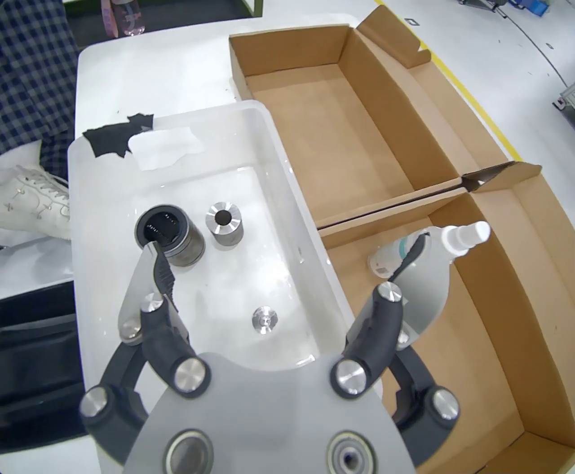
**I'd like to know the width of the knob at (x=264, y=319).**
It measures about 0.9 inches.

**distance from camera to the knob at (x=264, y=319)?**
It's roughly 8.1 inches from the lens.

